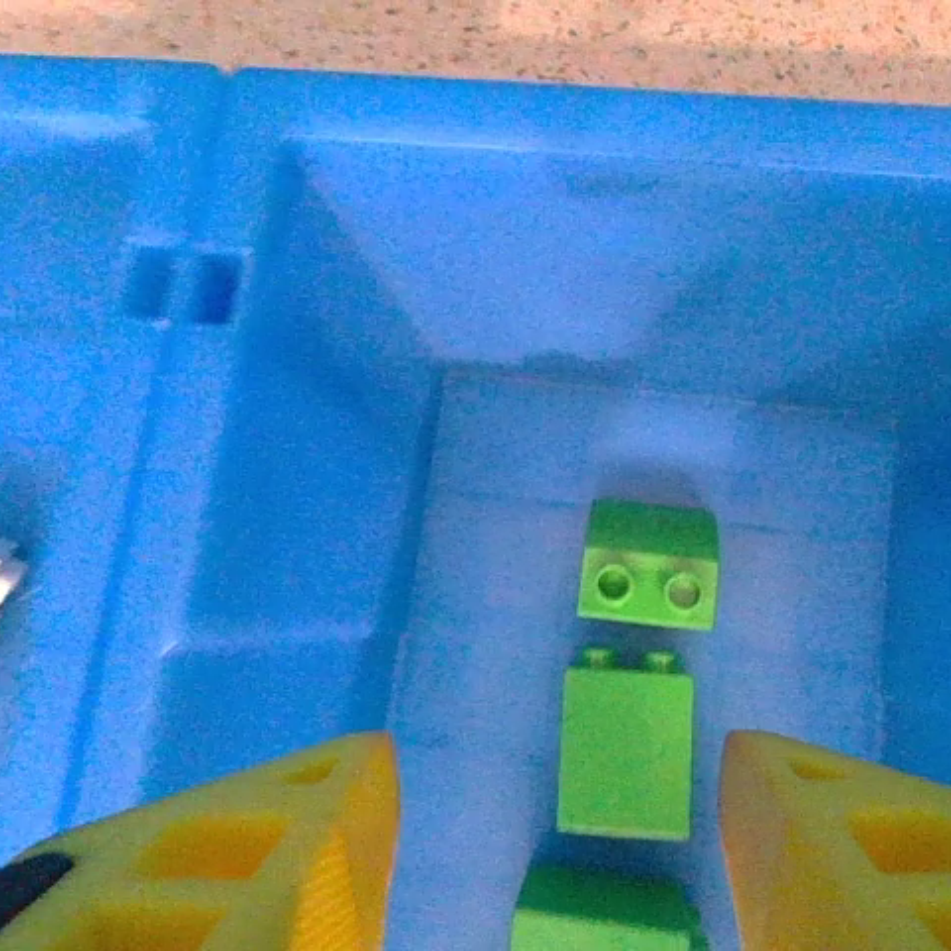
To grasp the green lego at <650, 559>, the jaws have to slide right.
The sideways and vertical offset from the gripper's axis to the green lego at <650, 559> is 0.9 in to the right and 1.0 in down.
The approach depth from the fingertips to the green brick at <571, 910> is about 1.7 in.
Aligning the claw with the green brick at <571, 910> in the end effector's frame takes 0.2 in to the right and 3.5 in down.
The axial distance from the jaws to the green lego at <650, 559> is 3.5 in.
